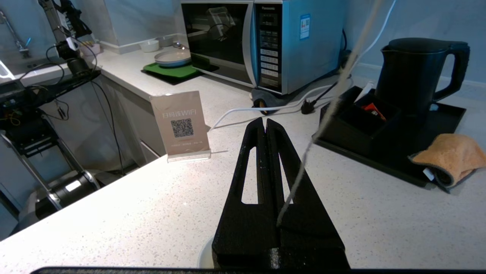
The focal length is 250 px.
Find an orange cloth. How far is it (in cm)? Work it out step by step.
Location: (452, 156)
Endpoints: (434, 139), (463, 179)
Span in pixels = √((463 - 434)² + (179 - 139)²) = 49 px
Real span ≈ 9.2 cm
Depth = focal length × real span / span in pixels = 250 × 9.2 / 49 = 46.9 cm
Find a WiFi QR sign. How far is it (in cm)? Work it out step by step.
Location: (181, 126)
Endpoints: (172, 129), (192, 126)
Span in pixels = √((192 - 172)² + (129 - 126)²) = 20 px
Real span ≈ 4.4 cm
Depth = focal length × real span / span in pixels = 250 × 4.4 / 20 = 55.0 cm
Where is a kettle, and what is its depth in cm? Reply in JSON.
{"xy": [414, 76], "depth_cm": 54.7}
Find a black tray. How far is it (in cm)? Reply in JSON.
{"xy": [379, 160], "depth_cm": 50.0}
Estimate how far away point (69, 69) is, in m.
1.217
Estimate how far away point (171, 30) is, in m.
1.571
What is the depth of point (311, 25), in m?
0.713
